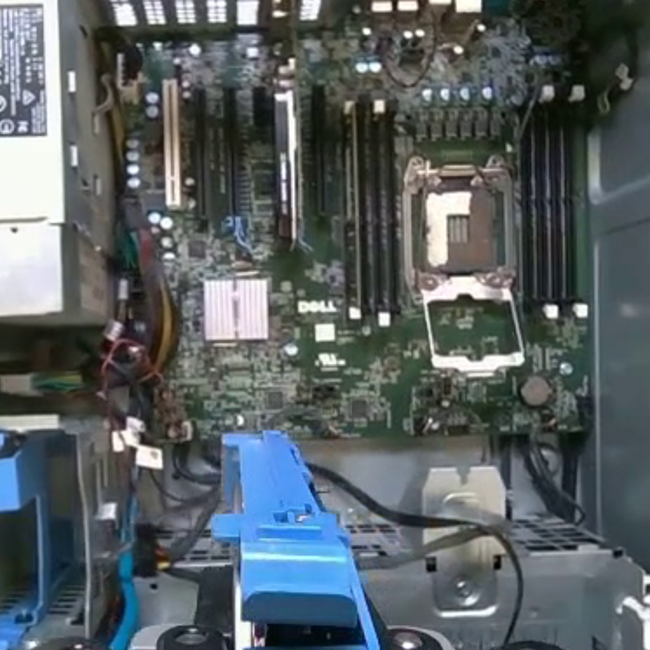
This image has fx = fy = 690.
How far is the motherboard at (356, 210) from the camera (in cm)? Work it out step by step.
Physical size ~ 29.9 cm
Edge pixels: (349, 20), (366, 436)
Size in pixels = sqrt((366 - 349)**2 + (436 - 20)**2) = 416 px
Depth = focal length * physical size / size in pixels = 690 * 29.9 / 416 = 49.6 cm
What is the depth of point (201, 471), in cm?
51.1
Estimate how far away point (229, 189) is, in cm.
49.3
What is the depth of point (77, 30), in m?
0.387
